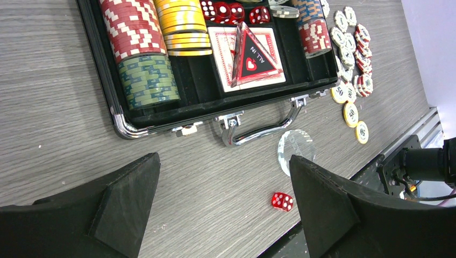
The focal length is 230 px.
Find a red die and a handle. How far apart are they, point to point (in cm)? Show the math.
Red die: pixel (282, 201), depth ≈ 26.9 cm
Handle: pixel (230, 120), depth ≈ 21.8 cm
Offset across the image ≈ 11.0 cm
Depth offset = 26.9 − 21.8 = 5.1 cm
Distance = √(offset across the image² + depth offset²) = √(11.0² + 5.1²) = 12.1 cm
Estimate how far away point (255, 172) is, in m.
0.267
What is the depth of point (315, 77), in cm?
33.3
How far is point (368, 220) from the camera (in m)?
0.066
